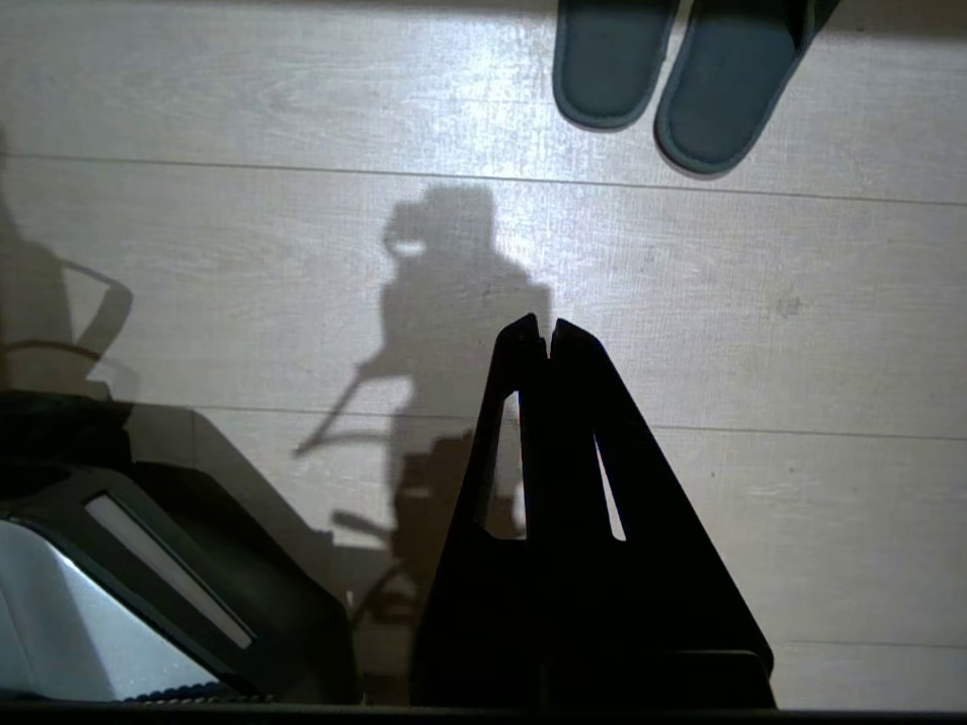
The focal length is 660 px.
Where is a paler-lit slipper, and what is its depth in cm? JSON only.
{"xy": [752, 31], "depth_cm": 48.3}
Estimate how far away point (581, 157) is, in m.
0.514
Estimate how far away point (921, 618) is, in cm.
58.8
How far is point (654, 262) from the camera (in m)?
0.530
